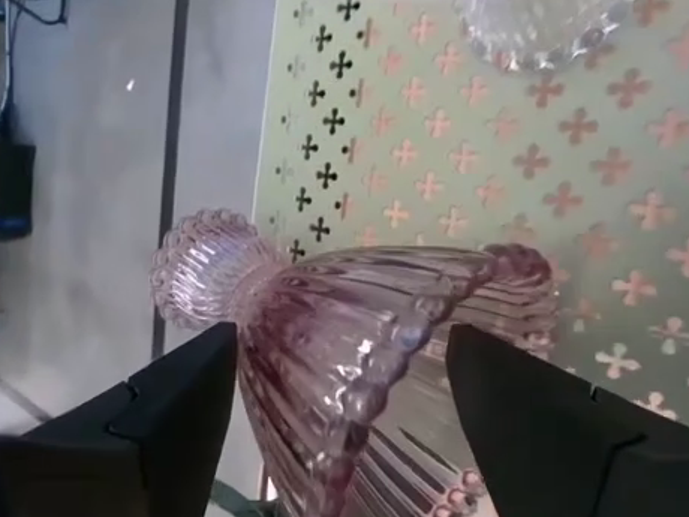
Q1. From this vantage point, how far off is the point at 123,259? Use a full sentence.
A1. The camera sees the point at 123,259 at a depth of 176.0 cm.

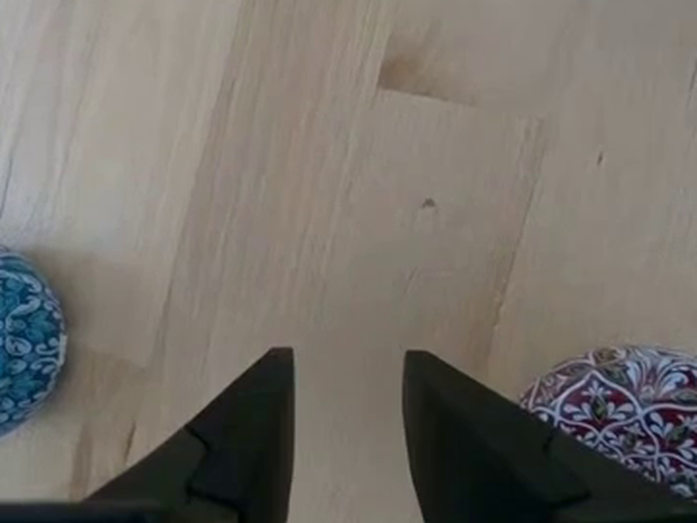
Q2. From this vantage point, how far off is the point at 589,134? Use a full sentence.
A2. The camera sees the point at 589,134 at a depth of 15.7 cm.

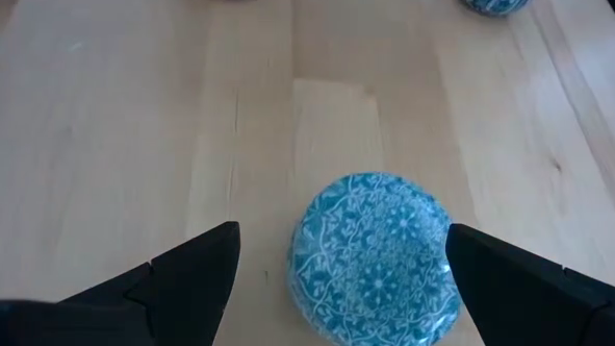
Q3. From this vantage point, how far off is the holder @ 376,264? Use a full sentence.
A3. The camera sees the holder @ 376,264 at a depth of 11.9 cm.

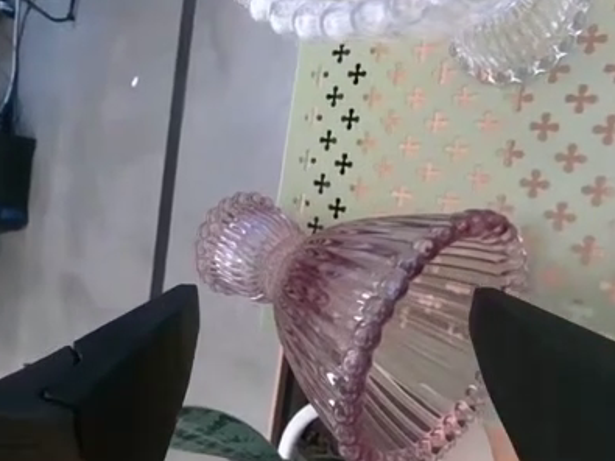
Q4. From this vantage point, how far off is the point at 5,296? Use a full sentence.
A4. The camera sees the point at 5,296 at a depth of 238.0 cm.

